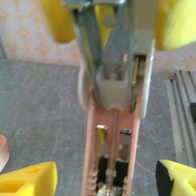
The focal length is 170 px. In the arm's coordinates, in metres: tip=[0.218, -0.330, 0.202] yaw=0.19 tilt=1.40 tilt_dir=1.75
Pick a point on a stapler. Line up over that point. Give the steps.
Stapler: pixel (109, 145)
Spot straight below the gripper: (105, 169)
Gap right in the picture ≈ 0.002 m
Gap up in the picture ≈ 0.001 m
Picture right, in the arm's axes = (cos(yaw), sin(yaw)) = (cos(0.19), sin(0.19)) = (0.982, 0.189)
Picture up, in the arm's axes = (-sin(yaw), cos(yaw)) = (-0.189, 0.982)
Move = gap right × picture right + gap up × picture up = 0.002 × (0.982, 0.189) + 0.001 × (-0.189, 0.982) = (0.002, 0.001) m
New position = tip + move = (0.218, -0.330) + (0.002, 0.001) = (0.220, -0.329) m
Length of the move = √(0.002² + 0.001²) = 0.002 m
Already lined up (within 0.02 m)? 0.002 < 0.02, so yes
